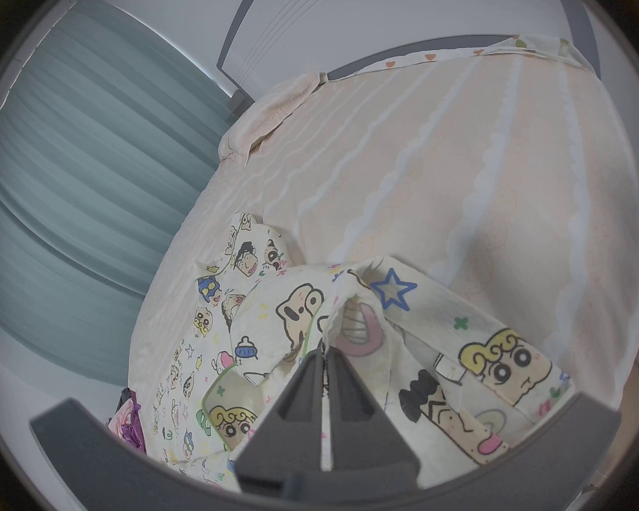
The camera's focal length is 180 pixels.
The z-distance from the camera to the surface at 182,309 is 336 mm.
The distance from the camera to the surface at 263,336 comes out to 121 mm.
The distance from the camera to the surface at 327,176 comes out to 214 mm.
